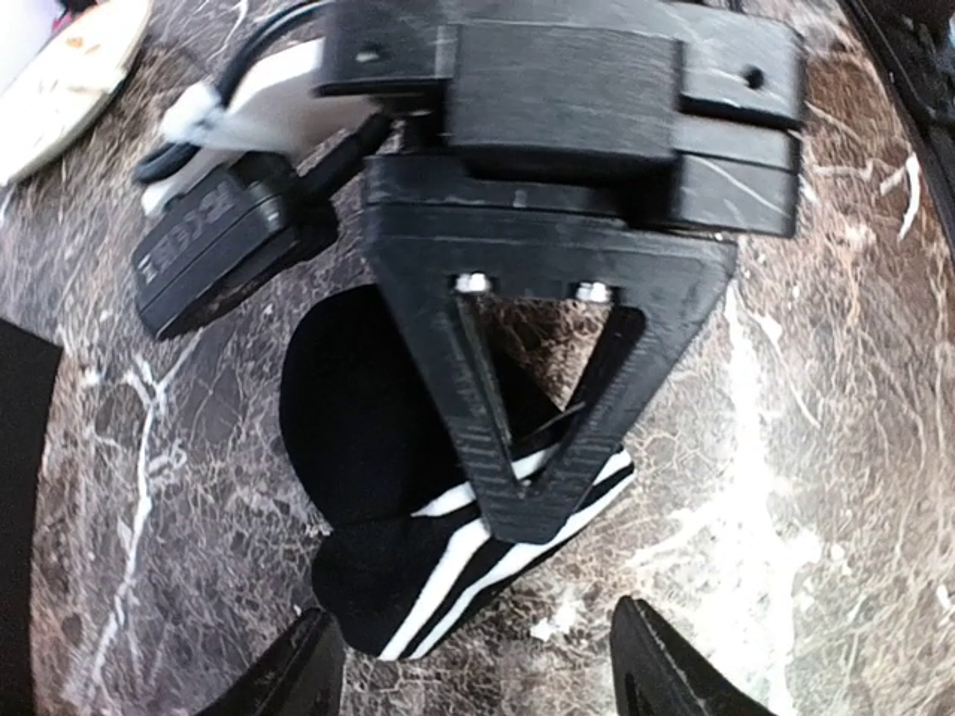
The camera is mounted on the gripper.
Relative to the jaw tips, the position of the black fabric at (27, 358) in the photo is higher.
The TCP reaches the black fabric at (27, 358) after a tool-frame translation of 20 centimeters to the left, 2 centimeters up and 10 centimeters forward.
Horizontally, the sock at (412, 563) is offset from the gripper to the left.
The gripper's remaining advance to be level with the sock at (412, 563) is 3 centimeters.
